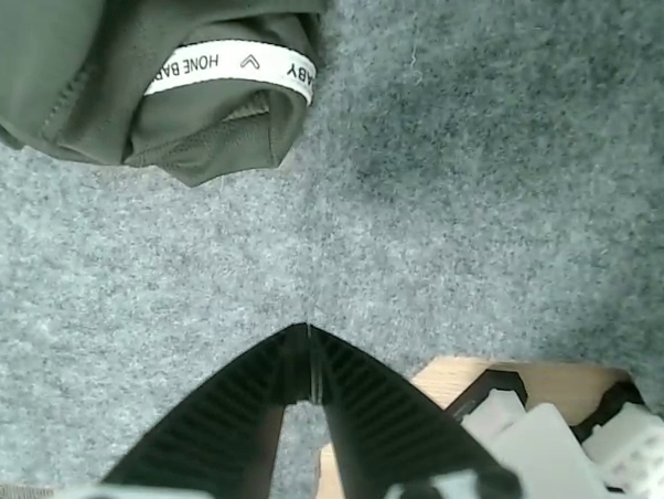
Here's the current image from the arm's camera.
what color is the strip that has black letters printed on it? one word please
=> white
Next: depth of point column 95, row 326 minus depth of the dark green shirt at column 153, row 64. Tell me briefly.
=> 5.2 centimeters farther.
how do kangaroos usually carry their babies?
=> kangaroo mothers carry their joeys in a pouch on their belly.
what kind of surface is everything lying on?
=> it's a speckled gray surface that looks like felt or carpet.
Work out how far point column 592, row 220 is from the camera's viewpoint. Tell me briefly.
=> That's 17.2 centimeters.
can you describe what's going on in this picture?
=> a dark gripper with its fingers closed points in from the bottom edge, over a mostly empty patch of gray. there's some bunched-up dark green fabric with a white lettered band at the top left. at the bottom right there are some white and black parts on a piece that looks like light wood.
